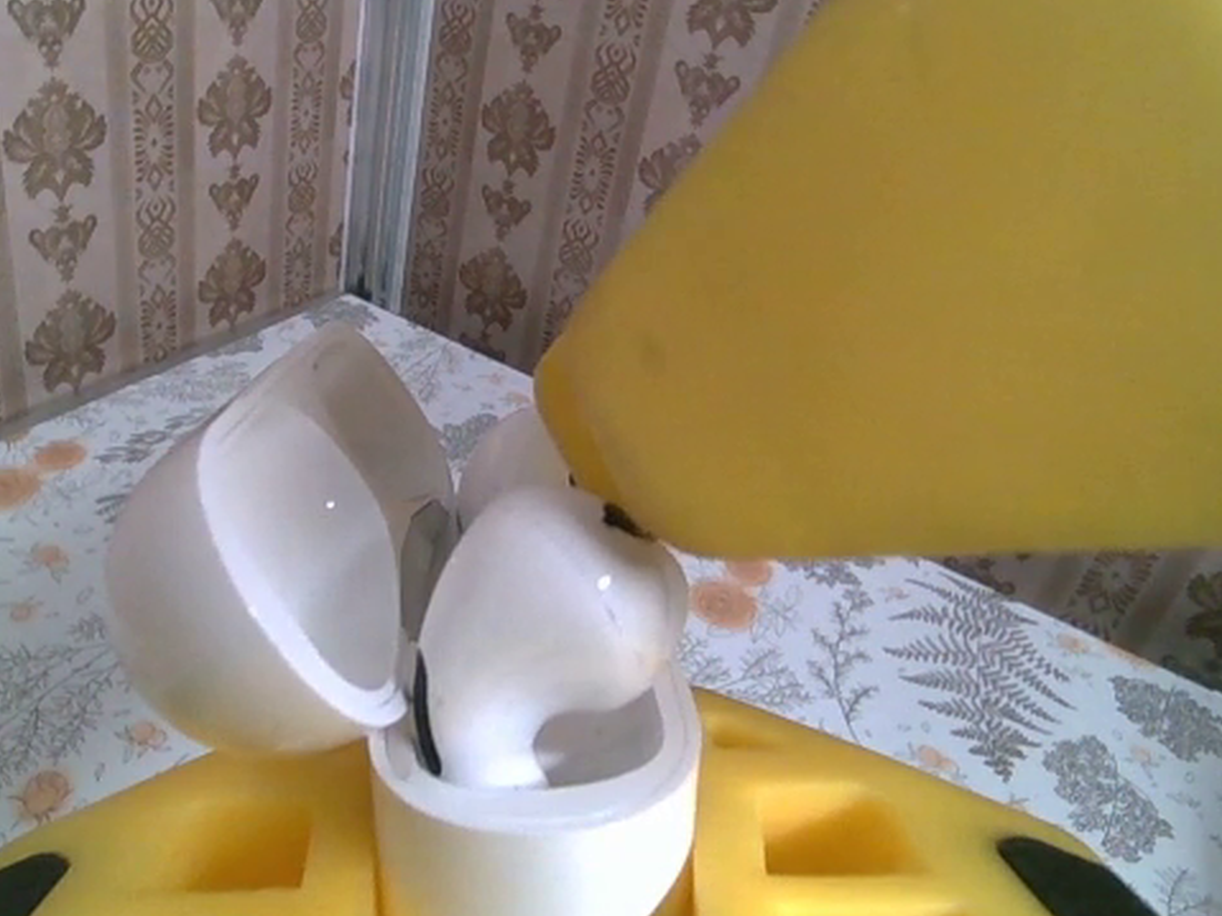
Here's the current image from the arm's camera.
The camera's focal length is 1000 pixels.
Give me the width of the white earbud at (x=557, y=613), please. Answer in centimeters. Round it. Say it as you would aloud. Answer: Two centimetres
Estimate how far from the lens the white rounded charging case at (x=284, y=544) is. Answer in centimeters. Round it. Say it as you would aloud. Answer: Six centimetres
